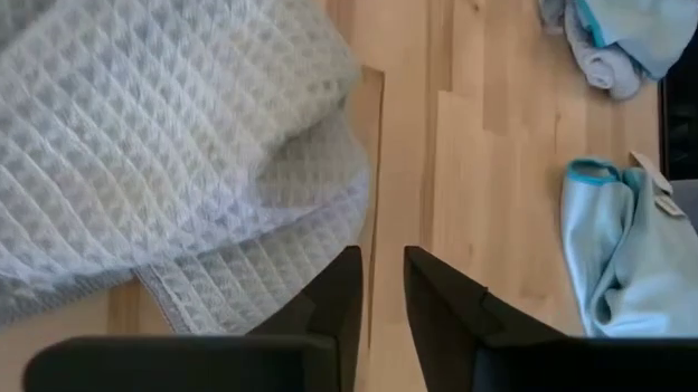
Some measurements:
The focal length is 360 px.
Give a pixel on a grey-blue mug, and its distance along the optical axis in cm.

I don't see the grey-blue mug anywhere in the frame.

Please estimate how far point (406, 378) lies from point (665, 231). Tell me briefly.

About 25.1 cm apart.

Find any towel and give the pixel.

(158, 126)

